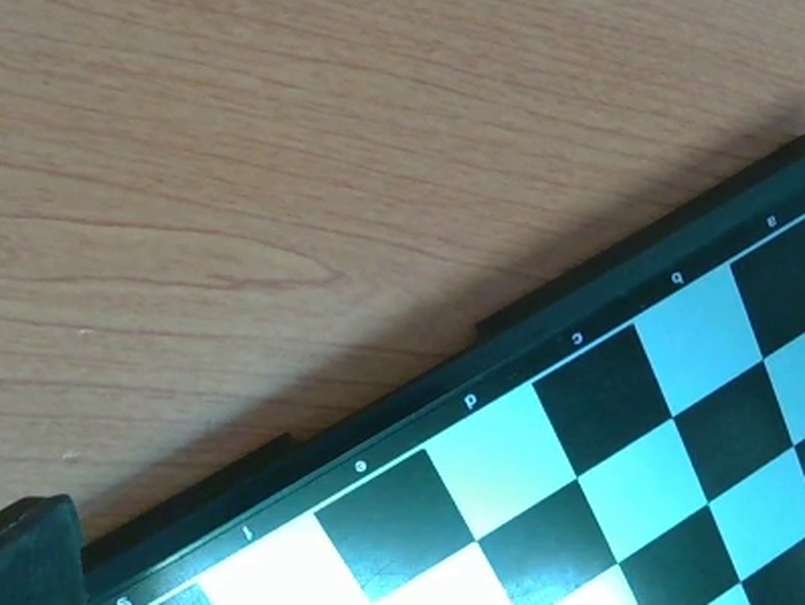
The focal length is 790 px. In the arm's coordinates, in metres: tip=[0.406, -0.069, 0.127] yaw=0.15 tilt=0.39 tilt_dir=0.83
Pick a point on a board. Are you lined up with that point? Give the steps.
Board: pixel (559, 555)
Where the gripper would land: (313, 317)
Gap right in the picture ≈ 0.062 m
Gap up in the picture ≈ -0.068 m
Picture right, in the arm's axes = (cos(yaw), sin(yaw)) = (cos(0.15), sin(0.15)) = (0.989, 0.149)
Picture up, in the arm's axes = (-sin(yaw), cos(yaw)) = (-0.149, 0.989)
Move = gap right × picture right + gap up × picture up = 0.062 × (0.989, 0.149) + (-0.068) × (-0.149, 0.989) = (0.071, -0.058) m
Goal = tip + move = (0.406, -0.069) + (0.071, -0.058) = (0.477, -0.127) m
Length of the move = √(0.071² + (-0.058)²) = 0.092 m
Lined up (within 0.02 m)? 0.092 ≥ 0.02, so no
